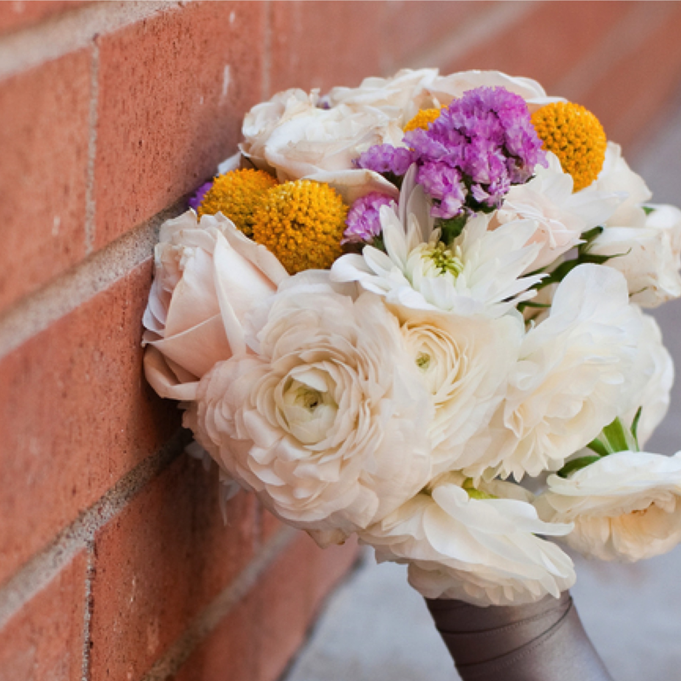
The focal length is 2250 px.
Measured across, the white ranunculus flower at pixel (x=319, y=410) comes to 80 millimeters.
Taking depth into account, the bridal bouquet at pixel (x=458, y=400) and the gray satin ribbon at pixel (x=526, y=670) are 139 millimeters apart.
